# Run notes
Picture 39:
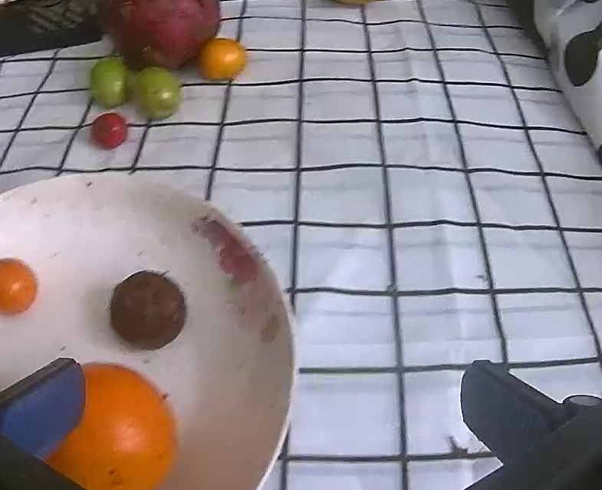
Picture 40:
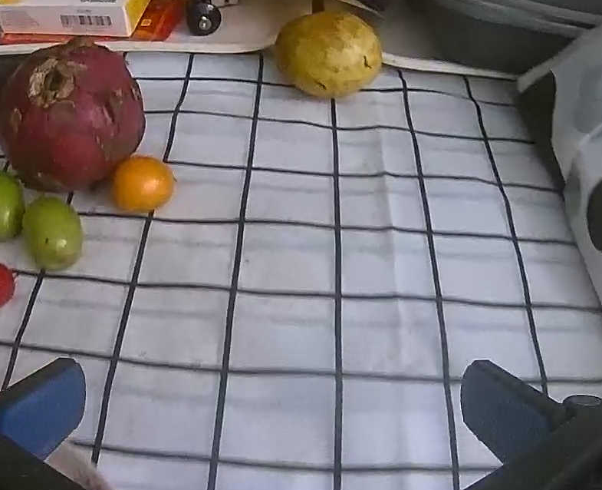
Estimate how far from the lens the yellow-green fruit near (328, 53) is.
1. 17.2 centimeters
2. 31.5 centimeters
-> 2. 31.5 centimeters
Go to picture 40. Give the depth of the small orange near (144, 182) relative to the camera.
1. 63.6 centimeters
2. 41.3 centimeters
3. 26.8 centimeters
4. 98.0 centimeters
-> 3. 26.8 centimeters
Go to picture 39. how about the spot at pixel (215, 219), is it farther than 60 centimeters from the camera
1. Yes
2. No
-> 2. No
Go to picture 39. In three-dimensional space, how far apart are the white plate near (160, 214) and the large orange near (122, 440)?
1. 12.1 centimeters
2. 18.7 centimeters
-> 1. 12.1 centimeters
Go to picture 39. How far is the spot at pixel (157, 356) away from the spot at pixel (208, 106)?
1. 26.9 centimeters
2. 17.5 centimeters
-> 2. 17.5 centimeters
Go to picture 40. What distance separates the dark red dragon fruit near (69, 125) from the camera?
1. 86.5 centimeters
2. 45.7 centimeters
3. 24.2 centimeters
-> 3. 24.2 centimeters
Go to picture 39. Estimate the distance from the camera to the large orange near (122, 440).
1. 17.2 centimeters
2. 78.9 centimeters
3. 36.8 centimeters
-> 1. 17.2 centimeters
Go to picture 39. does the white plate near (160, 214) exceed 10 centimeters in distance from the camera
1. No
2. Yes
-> 2. Yes
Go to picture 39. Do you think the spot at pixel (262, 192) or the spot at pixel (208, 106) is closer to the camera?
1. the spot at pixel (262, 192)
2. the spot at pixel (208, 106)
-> 1. the spot at pixel (262, 192)
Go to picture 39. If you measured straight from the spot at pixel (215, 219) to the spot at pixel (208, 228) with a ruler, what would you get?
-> 0.6 centimeters
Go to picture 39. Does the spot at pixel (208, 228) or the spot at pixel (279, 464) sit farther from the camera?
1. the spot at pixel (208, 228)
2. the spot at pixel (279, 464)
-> 1. the spot at pixel (208, 228)
